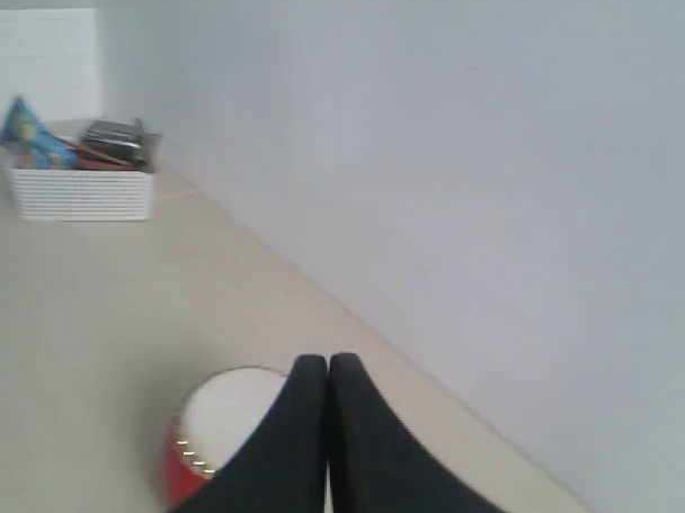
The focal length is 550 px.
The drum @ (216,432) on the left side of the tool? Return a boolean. true
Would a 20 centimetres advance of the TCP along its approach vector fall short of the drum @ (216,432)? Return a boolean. true
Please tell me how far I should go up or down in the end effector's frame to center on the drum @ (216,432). down by 23.0 centimetres
